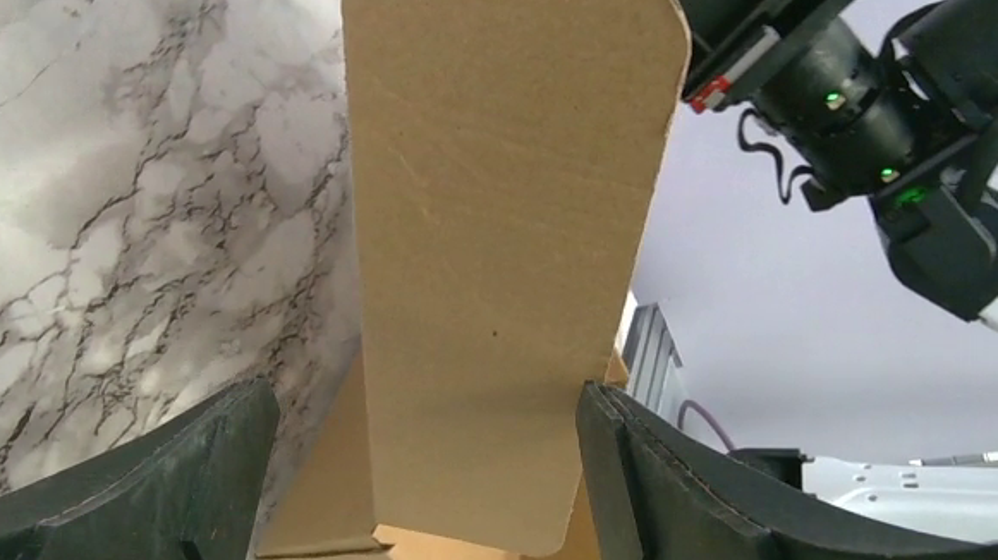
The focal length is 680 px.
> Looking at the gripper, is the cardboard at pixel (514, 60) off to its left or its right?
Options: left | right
right
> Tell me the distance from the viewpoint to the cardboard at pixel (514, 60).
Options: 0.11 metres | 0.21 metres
0.11 metres
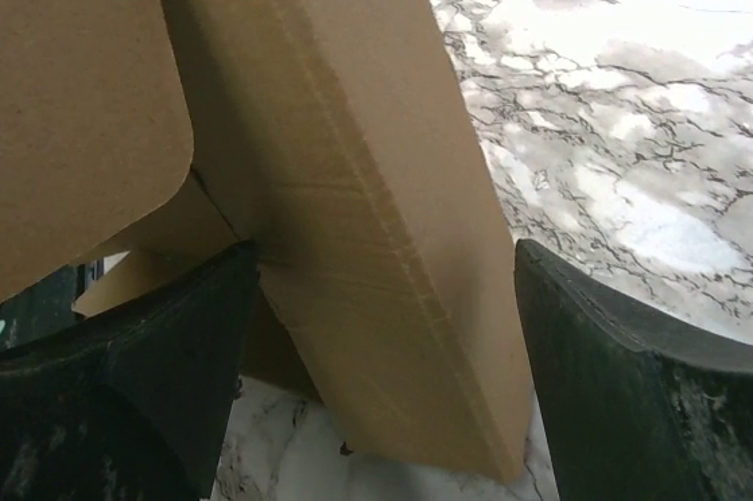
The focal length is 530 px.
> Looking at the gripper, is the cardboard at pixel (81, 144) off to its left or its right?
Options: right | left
left
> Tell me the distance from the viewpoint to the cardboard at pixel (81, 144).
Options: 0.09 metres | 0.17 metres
0.09 metres
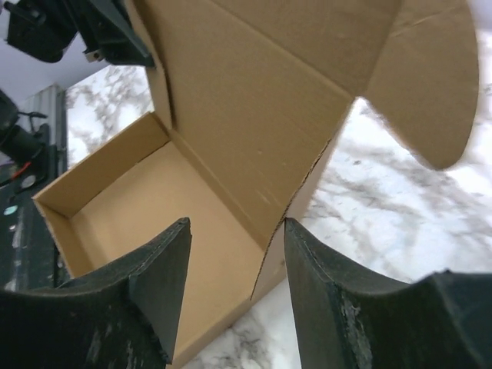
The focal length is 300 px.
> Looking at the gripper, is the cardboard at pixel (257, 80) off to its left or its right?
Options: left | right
right
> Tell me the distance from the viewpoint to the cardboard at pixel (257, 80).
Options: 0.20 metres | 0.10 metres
0.20 metres
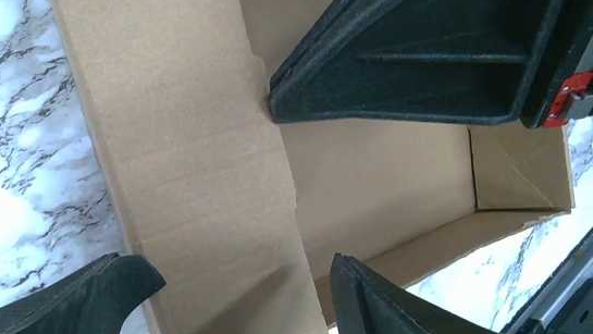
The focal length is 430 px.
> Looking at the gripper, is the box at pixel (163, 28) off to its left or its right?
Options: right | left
left
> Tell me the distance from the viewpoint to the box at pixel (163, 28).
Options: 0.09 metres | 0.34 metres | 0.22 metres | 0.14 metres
0.14 metres
